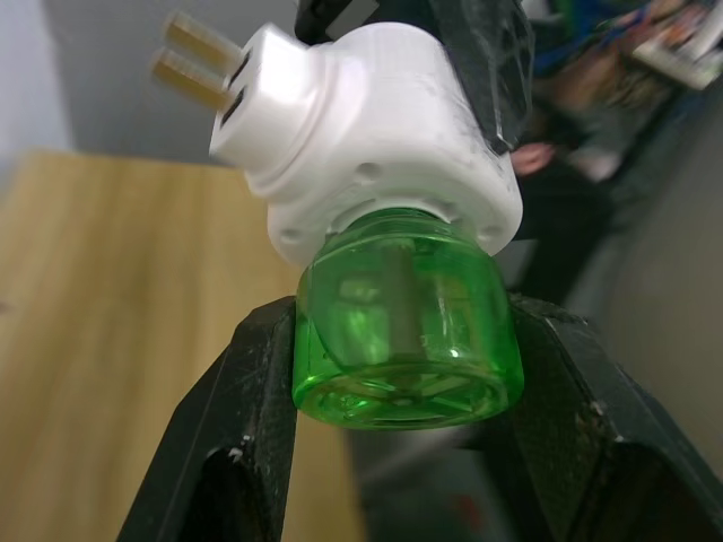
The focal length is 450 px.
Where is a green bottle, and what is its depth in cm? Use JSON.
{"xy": [408, 344], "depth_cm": 6.8}
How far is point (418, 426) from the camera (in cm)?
9.0
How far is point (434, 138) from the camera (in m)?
0.08
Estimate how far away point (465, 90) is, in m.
0.09
